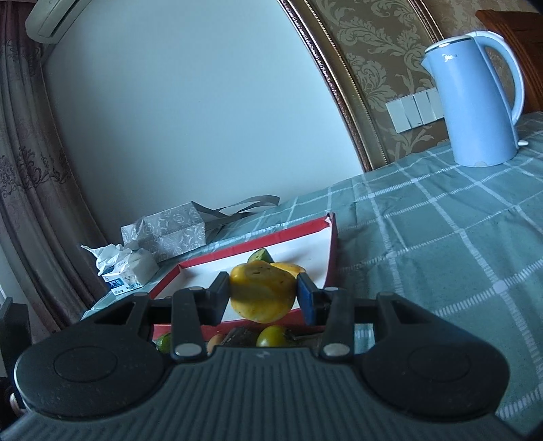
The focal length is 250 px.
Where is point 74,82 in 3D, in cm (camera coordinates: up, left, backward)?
(68.1, 95.8, -88.8)

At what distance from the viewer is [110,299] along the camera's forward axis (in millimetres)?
575

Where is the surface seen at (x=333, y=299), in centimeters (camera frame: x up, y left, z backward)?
(-3.1, -2.6, -8.7)

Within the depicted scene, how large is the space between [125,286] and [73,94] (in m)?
1.080

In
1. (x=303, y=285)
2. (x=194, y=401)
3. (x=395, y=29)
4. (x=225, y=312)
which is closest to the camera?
(x=194, y=401)

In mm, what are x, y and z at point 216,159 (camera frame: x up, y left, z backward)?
(196, 158, -848)

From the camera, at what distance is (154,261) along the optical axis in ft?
2.034

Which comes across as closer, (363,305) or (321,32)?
(363,305)

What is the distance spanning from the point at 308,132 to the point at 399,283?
24.08 inches

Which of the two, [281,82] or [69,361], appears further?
[281,82]

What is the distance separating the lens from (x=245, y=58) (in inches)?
27.16

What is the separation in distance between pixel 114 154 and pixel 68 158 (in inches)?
16.56

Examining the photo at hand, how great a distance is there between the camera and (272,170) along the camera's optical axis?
31.91 inches

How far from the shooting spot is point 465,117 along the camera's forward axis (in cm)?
30.5

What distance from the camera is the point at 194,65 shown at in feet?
2.422

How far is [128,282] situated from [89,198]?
0.836m

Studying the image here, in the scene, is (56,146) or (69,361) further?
(56,146)

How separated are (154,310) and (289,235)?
0.319 m

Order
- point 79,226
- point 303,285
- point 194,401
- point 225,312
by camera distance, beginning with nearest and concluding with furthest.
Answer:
point 194,401
point 303,285
point 225,312
point 79,226

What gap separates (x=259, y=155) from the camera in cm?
80.3

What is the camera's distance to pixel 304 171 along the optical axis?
782 mm

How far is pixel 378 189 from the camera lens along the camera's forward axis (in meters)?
0.451

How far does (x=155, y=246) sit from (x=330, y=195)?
18.60 inches
